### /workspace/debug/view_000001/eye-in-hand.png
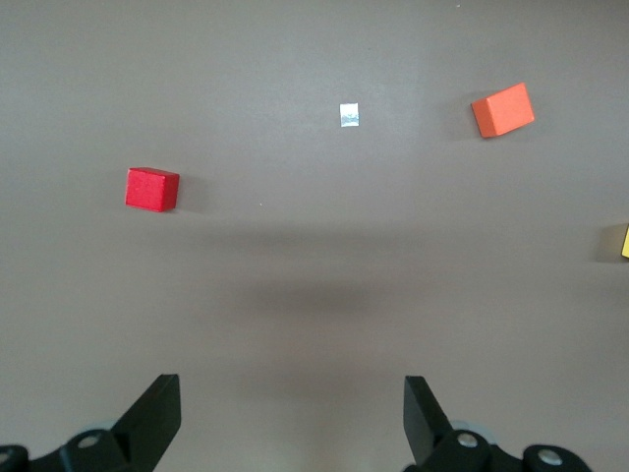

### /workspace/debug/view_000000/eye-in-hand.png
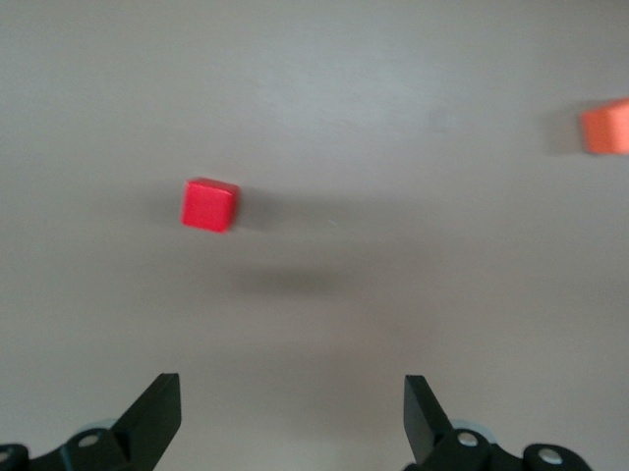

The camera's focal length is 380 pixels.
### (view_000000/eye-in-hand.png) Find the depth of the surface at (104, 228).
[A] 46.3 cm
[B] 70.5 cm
[A] 46.3 cm

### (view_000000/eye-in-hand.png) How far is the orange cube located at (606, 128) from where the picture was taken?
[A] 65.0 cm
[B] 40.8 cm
[B] 40.8 cm

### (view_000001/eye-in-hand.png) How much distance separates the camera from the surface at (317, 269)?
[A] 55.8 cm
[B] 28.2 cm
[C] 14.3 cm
[A] 55.8 cm

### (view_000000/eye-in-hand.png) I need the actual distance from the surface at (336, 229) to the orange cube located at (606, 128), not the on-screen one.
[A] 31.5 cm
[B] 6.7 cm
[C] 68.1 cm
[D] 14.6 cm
[A] 31.5 cm

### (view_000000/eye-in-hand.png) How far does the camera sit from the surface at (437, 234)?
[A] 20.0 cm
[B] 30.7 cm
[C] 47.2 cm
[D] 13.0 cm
[C] 47.2 cm

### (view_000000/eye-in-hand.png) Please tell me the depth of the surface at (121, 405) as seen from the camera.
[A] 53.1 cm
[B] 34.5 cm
[A] 53.1 cm

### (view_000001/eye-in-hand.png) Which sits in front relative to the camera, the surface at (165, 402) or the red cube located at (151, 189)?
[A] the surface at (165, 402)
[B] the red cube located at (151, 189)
[A] the surface at (165, 402)

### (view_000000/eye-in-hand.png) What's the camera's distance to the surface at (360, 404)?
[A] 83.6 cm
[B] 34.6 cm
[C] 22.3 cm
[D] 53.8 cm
[D] 53.8 cm

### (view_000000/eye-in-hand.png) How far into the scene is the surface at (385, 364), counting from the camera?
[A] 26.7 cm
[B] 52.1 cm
[B] 52.1 cm

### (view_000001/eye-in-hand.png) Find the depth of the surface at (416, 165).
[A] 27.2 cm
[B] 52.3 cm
[B] 52.3 cm

